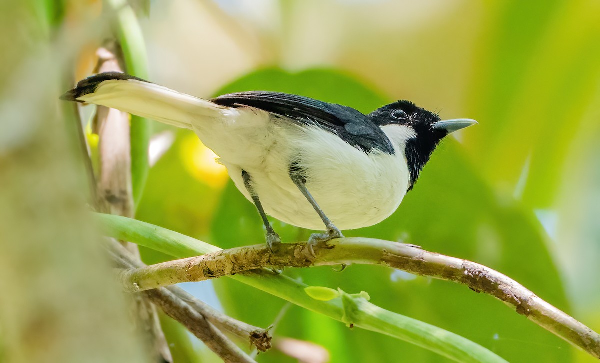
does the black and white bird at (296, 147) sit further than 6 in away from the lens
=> Yes
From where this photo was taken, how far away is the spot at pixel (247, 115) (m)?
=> Approx. 0.267 m
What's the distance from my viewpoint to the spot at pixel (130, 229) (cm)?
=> Approx. 28.6 cm
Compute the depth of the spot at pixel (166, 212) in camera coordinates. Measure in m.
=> Approx. 0.352 m
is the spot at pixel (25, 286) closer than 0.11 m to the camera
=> No
